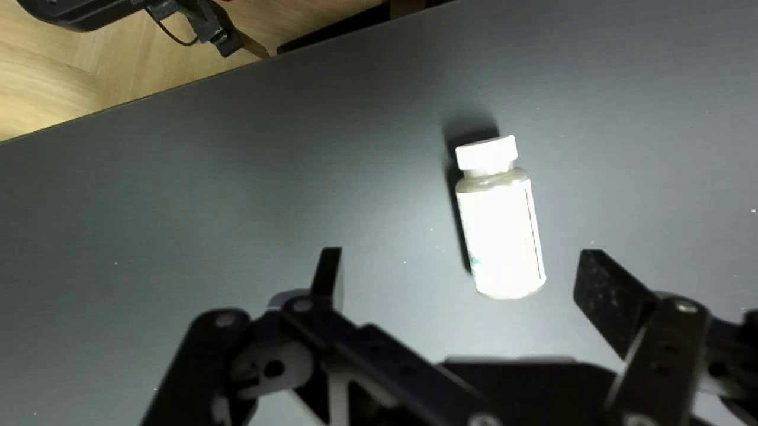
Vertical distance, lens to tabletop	0.33 m
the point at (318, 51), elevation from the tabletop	0.00 m
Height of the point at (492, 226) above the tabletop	0.04 m
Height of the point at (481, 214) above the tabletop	0.04 m
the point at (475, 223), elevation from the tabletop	0.04 m
